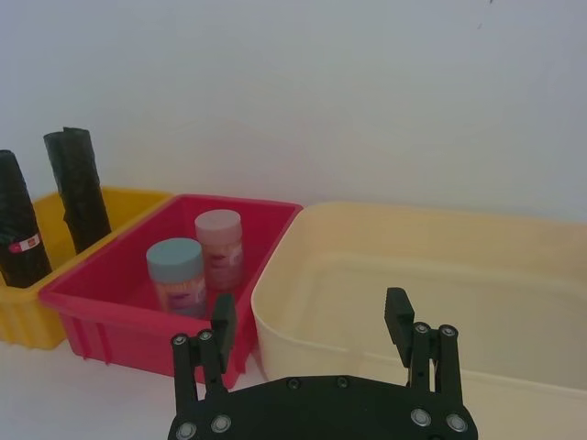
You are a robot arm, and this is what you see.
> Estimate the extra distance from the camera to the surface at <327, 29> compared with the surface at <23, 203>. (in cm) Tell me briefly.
The surface at <327, 29> is farther by 11.2cm.
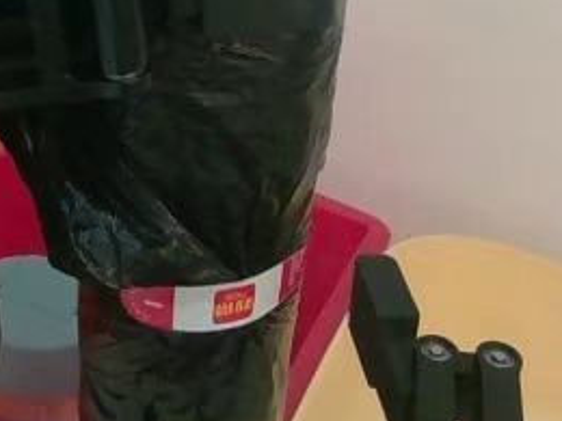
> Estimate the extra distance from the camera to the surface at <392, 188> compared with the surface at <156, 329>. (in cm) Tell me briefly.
The surface at <392, 188> is farther by 34.7cm.
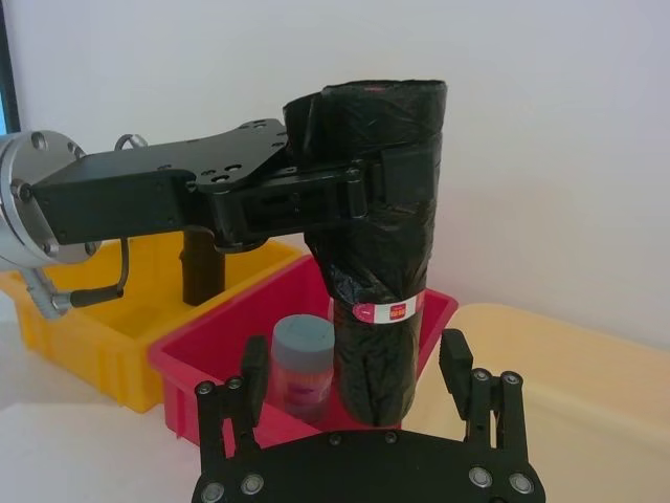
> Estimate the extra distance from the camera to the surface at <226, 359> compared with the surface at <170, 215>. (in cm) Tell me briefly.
The surface at <226, 359> is farther by 21.9cm.
